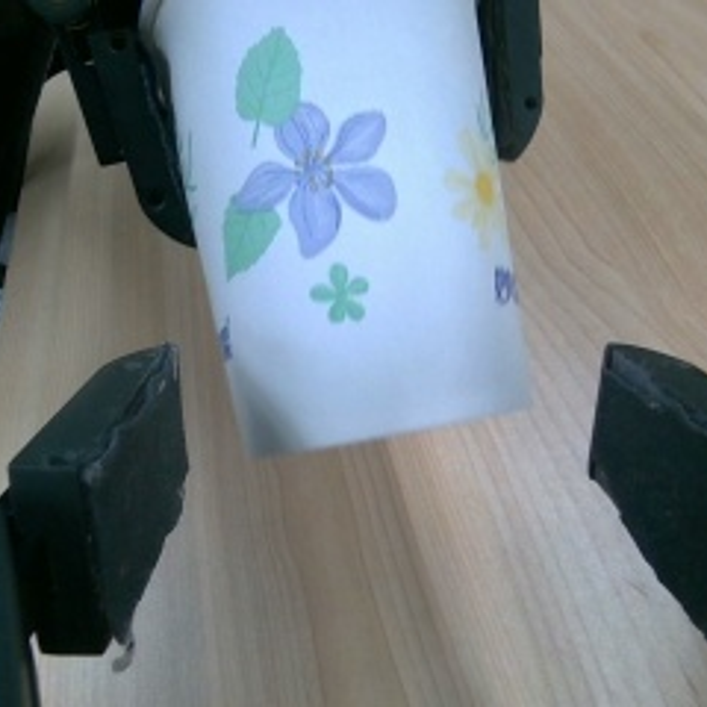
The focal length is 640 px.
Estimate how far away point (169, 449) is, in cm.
8.8
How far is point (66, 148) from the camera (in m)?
0.37
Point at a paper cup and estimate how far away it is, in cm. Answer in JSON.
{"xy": [328, 95], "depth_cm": 9.6}
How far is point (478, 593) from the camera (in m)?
0.18
